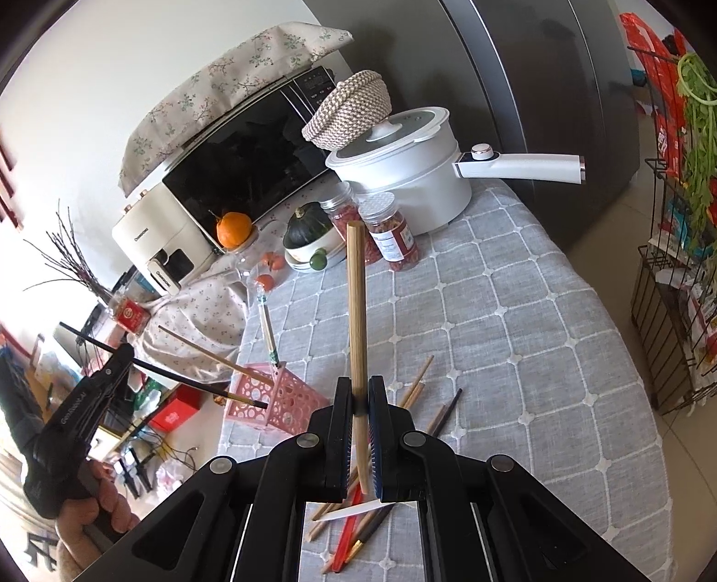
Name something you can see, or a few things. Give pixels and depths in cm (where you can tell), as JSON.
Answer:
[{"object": "squash", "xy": [305, 226], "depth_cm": 52.4}, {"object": "wooden chopstick", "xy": [358, 312], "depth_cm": 11.0}, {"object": "black chopstick", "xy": [177, 379]}, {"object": "grey checked tablecloth", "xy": [521, 335], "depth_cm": 28.2}, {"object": "pink holder", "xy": [287, 399], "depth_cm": 29.0}, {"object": "wire rack", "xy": [681, 289]}]

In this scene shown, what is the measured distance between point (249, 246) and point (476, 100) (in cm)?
55.8

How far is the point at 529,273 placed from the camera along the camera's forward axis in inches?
12.88

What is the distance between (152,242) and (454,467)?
0.790 meters

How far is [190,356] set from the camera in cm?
72.2

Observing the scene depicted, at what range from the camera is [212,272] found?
0.677 m

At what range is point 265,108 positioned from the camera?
1.644 ft

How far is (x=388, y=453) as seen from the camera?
6.7cm

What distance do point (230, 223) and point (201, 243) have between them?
243 millimetres

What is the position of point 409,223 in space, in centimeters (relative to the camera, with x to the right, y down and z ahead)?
(8.3, -11.2, 45.1)

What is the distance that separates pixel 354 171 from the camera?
409 mm

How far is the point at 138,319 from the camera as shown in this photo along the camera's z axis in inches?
26.66

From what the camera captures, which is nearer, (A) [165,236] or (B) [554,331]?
(B) [554,331]

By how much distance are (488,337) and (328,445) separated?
0.926 ft

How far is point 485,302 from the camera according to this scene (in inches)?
13.29

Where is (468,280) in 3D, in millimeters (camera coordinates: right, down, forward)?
(153, -16, 374)

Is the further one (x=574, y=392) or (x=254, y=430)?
(x=254, y=430)

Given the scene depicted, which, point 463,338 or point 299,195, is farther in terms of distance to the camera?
point 299,195
